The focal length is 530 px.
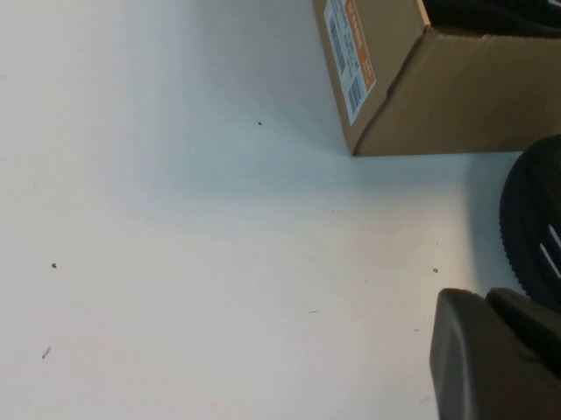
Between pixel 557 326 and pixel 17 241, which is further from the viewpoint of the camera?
pixel 17 241

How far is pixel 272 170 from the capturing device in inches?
14.61

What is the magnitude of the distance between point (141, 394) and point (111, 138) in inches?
6.63

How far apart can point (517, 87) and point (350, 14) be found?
0.121 meters

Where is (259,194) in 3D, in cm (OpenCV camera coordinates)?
(-1.2, -1.9, 36.1)

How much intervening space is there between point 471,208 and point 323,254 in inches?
4.72

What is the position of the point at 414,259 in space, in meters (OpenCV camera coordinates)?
(0.093, 0.025, 0.361)

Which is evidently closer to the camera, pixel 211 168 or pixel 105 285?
pixel 105 285

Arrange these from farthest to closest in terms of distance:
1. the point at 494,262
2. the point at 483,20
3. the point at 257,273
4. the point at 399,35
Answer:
1. the point at 483,20
2. the point at 494,262
3. the point at 257,273
4. the point at 399,35

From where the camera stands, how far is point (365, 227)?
365 millimetres

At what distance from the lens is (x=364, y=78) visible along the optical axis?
350mm

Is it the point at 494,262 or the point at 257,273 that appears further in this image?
the point at 494,262

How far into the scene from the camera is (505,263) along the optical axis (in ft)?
1.224

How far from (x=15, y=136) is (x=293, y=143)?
7.26 inches

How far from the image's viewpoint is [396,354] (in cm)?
33.0

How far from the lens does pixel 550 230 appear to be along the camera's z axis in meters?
0.338

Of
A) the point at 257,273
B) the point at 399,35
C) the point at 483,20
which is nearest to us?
the point at 399,35

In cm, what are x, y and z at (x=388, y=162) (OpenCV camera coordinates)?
(8.2, -4.4, 39.2)

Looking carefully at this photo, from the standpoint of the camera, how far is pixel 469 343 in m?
0.087

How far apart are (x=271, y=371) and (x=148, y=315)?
0.079 m

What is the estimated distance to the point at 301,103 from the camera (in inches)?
15.78

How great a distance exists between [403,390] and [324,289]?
76 mm

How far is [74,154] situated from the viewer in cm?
34.9
